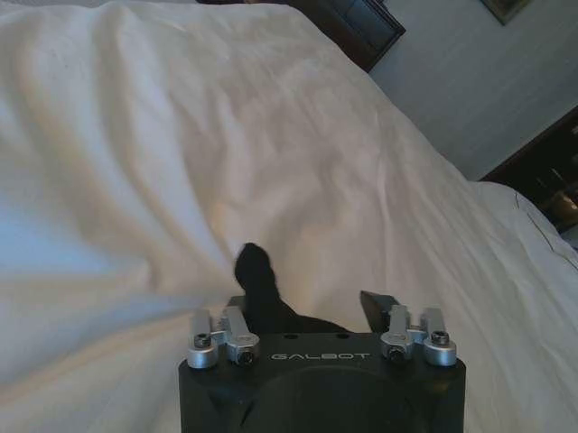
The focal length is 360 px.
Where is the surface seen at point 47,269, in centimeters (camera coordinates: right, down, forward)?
(-10.4, 2.0, 15.1)

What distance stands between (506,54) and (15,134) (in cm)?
355.0

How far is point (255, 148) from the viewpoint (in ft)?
1.105

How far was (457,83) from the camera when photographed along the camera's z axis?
3037 mm

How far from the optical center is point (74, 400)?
0.411 ft

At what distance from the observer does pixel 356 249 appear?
0.336 m

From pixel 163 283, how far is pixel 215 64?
1.026 feet

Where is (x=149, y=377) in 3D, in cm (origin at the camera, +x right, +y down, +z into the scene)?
(-5.9, 6.5, 14.8)

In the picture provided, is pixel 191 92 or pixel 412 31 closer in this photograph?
pixel 191 92

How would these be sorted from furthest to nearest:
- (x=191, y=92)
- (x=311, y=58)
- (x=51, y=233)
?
(x=311, y=58), (x=191, y=92), (x=51, y=233)

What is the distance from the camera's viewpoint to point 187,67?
34.6 cm

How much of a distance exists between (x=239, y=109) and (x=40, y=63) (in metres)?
0.174

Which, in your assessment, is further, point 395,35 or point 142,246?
point 395,35

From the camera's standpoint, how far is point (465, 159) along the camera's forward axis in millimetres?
3361

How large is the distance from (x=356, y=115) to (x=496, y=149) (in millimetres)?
3156

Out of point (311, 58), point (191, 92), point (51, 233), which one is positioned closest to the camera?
point (51, 233)

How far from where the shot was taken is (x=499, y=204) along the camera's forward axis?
4.244 ft

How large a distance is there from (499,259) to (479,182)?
0.834 meters

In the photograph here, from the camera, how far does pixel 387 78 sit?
3094mm

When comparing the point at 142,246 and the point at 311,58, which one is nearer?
the point at 142,246

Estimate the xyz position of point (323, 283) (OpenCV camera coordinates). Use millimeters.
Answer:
(26, 48, 276)

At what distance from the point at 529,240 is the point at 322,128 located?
887 mm

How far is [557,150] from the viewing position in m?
2.999
